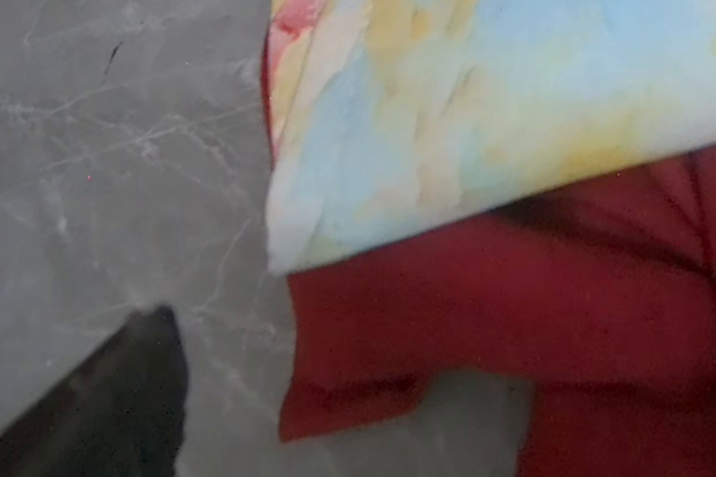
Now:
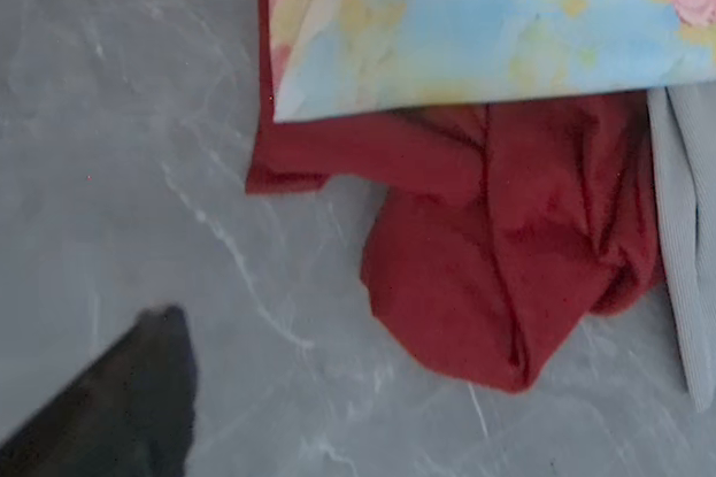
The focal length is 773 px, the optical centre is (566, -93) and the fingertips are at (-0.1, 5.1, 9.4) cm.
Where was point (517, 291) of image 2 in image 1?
out of view
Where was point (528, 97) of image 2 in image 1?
out of view
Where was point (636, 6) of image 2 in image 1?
out of view
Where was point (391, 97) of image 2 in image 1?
[488, 173]
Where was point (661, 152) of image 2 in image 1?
out of view
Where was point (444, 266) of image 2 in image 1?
out of view
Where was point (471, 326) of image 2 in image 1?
out of view
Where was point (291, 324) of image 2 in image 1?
out of view
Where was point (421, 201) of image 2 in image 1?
[601, 402]
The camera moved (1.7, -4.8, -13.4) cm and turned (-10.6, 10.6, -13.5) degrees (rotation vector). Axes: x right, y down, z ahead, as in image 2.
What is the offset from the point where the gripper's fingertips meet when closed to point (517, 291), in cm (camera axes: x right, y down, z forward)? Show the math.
In image 1: out of view, so can't triangulate
Estimated depth ~ 25.8 cm
Right of the camera ~ -1.6 cm
Down from the camera ~ 12.0 cm
From the fingertips = (right, down, depth) - fingertips = (-1.6, 12.0, 25.8) - (-0.1, 5.1, 9.4) = (-1.5, 6.9, 16.4) cm
Would closing now pinch that exact spot? no
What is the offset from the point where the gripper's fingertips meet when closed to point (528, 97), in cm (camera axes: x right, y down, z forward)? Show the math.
In image 1: out of view, so can't triangulate
Estimated depth ~ 25.7 cm
Right of the camera ~ -1.3 cm
Down from the camera ~ 5.9 cm
From the fingertips = (right, down, depth) - fingertips = (-1.3, 5.9, 25.7) - (-0.1, 5.1, 9.4) = (-1.2, 0.8, 16.3) cm
Would closing now pinch that exact spot? no
